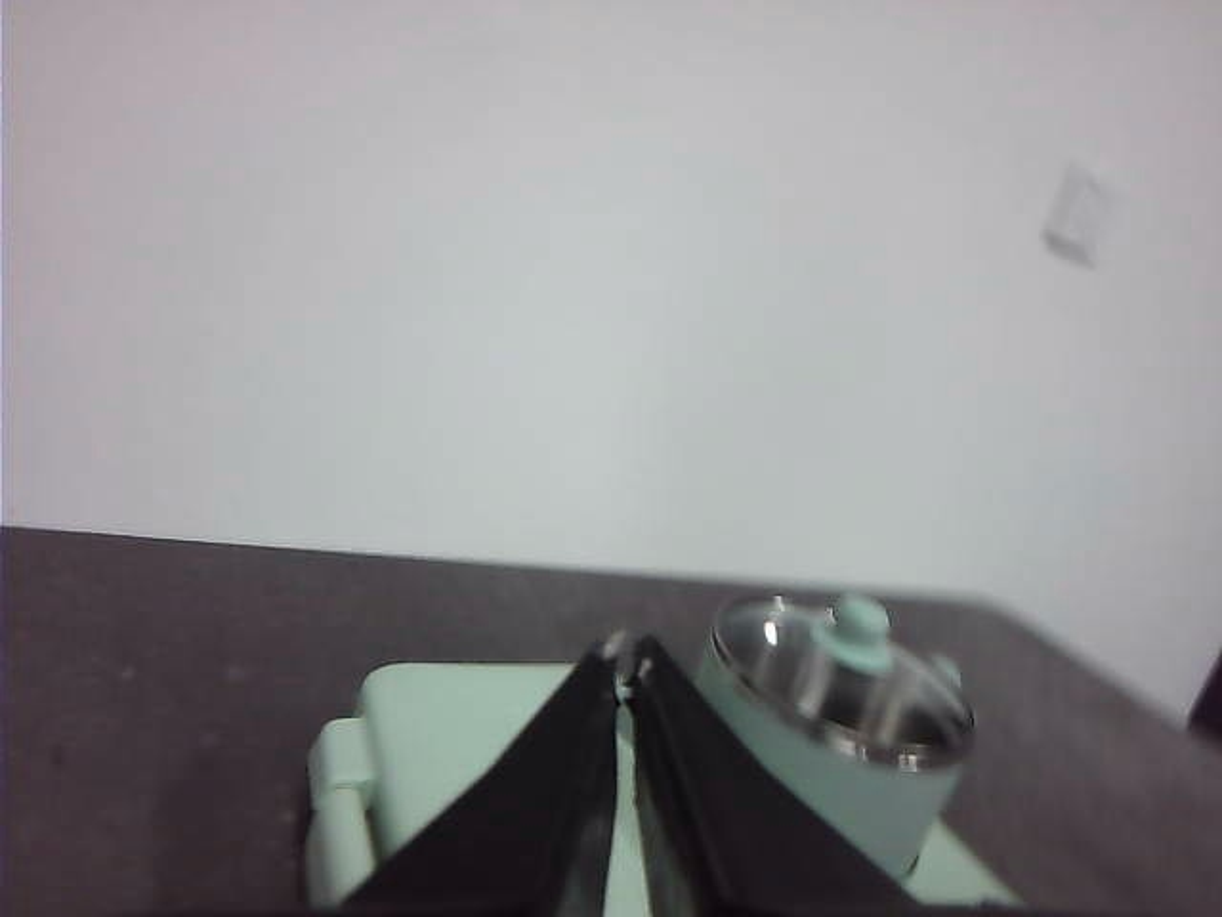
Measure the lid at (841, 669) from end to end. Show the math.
Real span ≈ 15.4 cm
Edges: (748, 598), (959, 759)
Span in the image = √((959 - 748)² + (759 - 598)²) = 265 px
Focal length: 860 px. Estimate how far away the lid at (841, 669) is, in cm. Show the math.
Depth = focal length × real span / span in the image = 860 × 15.4 / 265 = 50.0 cm
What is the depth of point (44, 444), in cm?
66.6
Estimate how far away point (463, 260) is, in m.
0.747
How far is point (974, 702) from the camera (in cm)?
84.3
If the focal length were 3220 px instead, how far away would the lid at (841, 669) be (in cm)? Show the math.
Depth = focal length × real span / span in the image = 3220 × 15.4 / 265 = 187.1 cm
